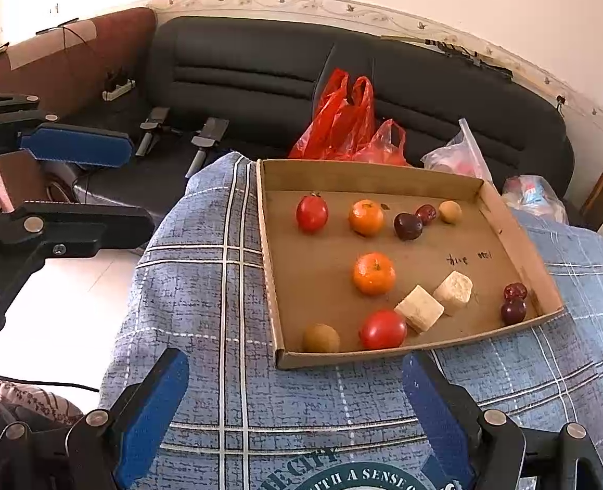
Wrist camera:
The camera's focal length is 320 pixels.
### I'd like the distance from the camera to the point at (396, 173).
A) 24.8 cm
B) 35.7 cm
B

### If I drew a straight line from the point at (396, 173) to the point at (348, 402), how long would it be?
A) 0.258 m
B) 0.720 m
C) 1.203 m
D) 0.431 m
A

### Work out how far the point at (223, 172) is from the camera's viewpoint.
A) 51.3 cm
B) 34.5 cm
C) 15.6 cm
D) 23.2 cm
B

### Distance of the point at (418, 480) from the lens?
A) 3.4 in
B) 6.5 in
B

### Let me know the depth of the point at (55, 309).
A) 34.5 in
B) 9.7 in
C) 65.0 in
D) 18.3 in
A

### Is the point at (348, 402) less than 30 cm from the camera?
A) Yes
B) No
A

